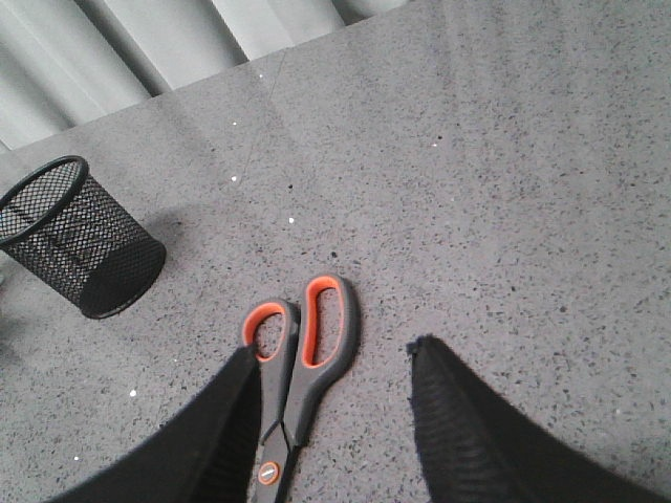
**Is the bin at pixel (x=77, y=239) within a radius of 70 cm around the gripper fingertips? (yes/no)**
Yes.

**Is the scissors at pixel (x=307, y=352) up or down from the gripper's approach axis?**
Down.

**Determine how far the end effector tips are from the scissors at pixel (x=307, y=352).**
About 17.3 cm.

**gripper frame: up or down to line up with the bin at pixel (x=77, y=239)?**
Down.

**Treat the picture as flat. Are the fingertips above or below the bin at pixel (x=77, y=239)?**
Below.

